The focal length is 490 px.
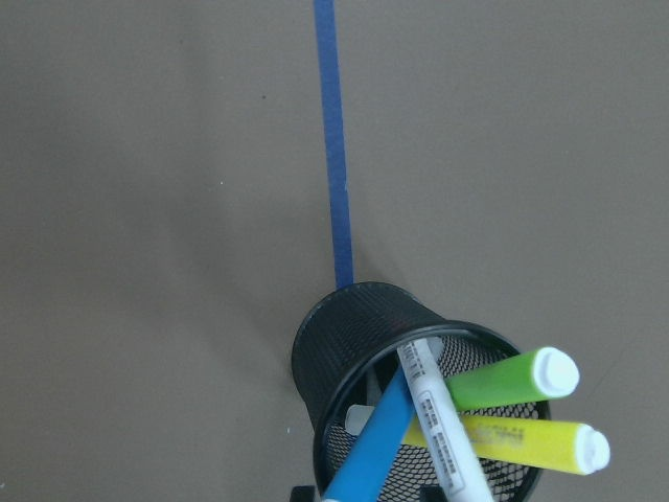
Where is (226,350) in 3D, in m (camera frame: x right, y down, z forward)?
(-0.056, 0.050, 0.250)

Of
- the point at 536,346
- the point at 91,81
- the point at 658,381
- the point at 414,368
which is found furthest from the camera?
the point at 658,381

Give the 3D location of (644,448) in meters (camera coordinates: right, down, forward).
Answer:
(0.199, 0.126, 0.310)

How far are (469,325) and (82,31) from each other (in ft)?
0.692

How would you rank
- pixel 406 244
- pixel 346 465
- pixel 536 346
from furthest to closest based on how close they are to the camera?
1. pixel 536 346
2. pixel 406 244
3. pixel 346 465

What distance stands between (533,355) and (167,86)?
19.5cm

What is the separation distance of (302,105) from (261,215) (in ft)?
0.193

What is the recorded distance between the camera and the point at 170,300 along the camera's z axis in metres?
0.242

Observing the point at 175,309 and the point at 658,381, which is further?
the point at 658,381

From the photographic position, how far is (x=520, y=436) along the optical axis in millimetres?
170

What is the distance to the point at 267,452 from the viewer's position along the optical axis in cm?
26.1

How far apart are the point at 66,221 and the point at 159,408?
10.3cm

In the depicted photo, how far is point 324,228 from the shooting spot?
0.252 meters

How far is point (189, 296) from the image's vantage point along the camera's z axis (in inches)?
9.57

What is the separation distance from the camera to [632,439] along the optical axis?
1.008 feet

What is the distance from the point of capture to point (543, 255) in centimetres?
27.8

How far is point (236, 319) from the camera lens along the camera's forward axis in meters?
0.249

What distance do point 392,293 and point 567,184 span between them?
122 millimetres

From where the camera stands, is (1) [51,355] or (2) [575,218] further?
(2) [575,218]

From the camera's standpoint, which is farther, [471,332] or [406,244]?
[406,244]

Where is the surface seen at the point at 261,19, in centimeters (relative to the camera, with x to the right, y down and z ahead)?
(-3.5, -11.2, 23.3)

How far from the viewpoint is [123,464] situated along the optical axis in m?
0.247

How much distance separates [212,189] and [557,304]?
20.5cm
